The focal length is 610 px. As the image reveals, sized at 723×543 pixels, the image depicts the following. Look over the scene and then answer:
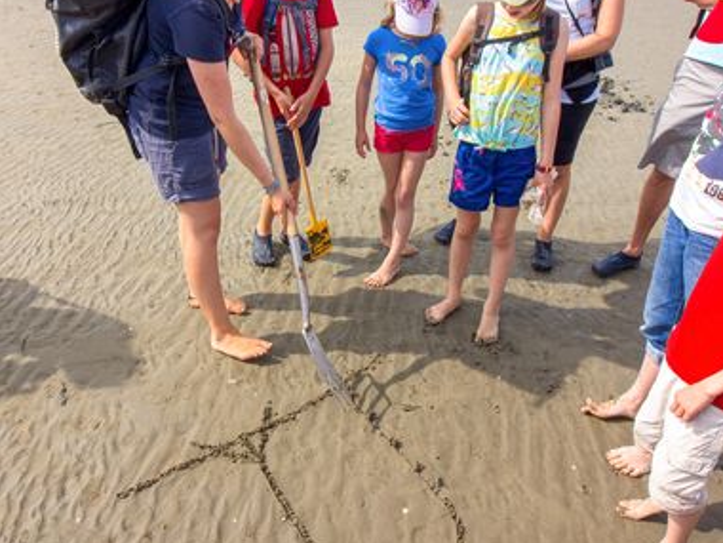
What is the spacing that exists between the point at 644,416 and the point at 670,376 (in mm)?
296

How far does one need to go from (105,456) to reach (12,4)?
44.6 ft

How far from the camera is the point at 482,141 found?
3363mm

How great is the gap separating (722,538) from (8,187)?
20.1 feet

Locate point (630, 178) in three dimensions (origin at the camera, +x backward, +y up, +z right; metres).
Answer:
(-6.50, 1.00, 2.87)

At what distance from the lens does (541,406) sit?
11.7 ft

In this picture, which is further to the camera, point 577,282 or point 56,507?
point 577,282

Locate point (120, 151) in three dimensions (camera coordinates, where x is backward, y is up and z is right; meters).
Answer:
(-6.69, 1.33, -2.67)

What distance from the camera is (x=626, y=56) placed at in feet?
36.7

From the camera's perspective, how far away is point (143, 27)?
277 cm

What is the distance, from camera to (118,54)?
9.32 ft

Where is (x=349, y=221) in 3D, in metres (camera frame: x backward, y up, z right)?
(-5.47, 0.45, -0.11)

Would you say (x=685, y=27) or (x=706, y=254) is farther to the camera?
(x=685, y=27)

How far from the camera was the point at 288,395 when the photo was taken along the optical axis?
357 centimetres

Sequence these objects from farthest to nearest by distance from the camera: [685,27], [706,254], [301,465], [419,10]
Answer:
1. [685,27]
2. [419,10]
3. [301,465]
4. [706,254]

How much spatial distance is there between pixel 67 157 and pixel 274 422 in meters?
4.57

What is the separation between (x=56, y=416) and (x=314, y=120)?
253cm

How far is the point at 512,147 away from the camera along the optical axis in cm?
337

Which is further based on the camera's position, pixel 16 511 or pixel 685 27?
pixel 685 27

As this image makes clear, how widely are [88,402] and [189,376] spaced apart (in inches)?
22.2

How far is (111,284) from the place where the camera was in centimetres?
446

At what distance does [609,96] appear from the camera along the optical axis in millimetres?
8954

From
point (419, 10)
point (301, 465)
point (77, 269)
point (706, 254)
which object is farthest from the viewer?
point (77, 269)
